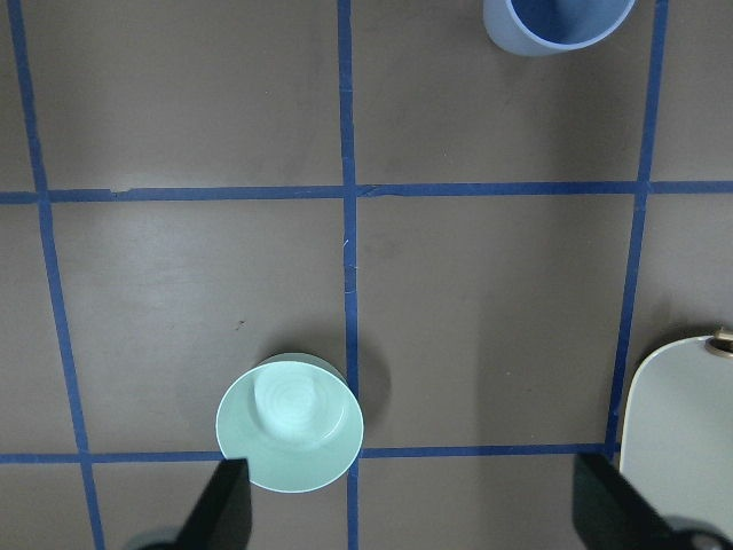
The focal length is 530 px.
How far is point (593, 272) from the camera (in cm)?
44.5
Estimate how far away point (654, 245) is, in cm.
44.0
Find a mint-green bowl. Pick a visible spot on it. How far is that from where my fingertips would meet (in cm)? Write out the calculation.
Where the fingertips would meet: at (409, 470), depth ≈ 16.0 cm
Mint-green bowl: at (289, 417), depth ≈ 47.3 cm
Ahead = object depth - fingertip depth = 47.3 - 16.0 = 31.3 cm
Right of the fingertips ≈ -8.6 cm
Down from the fingertips ≈ 7.1 cm
Distance = sqrt(ahead^2 + right^2 + down^2) = sqrt(31.3^2 + (-8.6)^2 + 7.1^2) = 33.2 cm
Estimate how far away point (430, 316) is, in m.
0.452
